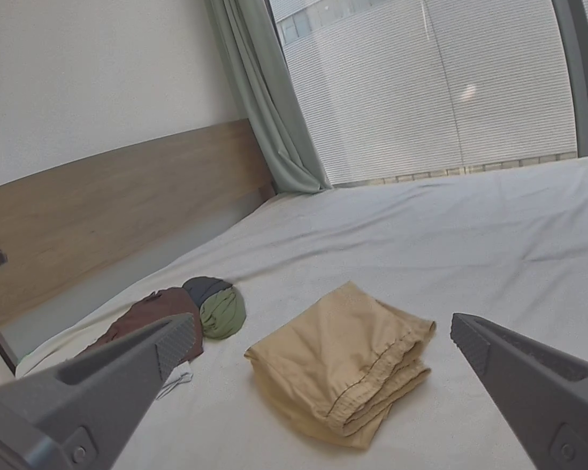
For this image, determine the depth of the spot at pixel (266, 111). About 1.316 m.
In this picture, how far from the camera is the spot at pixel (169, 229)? About 1.122 m.
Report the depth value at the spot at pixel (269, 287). About 0.723 m.
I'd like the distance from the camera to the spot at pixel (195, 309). About 0.653 m.
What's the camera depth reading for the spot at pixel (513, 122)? About 0.921 m.
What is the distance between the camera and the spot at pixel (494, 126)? About 0.978 m.
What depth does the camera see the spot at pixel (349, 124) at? About 1.363 m.
